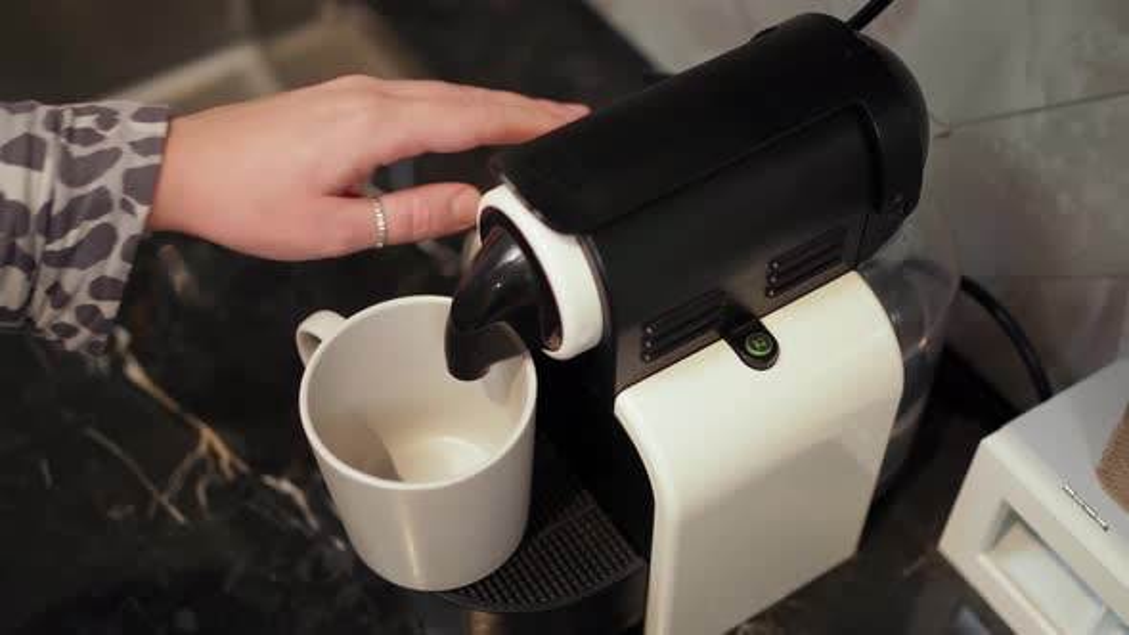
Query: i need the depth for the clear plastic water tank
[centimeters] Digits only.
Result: 77.5
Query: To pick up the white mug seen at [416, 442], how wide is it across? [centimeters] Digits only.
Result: 9.0
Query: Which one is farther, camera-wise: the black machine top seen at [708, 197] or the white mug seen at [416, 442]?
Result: white mug
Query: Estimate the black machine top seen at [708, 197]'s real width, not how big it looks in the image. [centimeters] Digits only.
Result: 10.6
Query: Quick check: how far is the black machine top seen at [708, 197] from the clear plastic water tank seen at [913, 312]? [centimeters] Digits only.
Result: 15.9
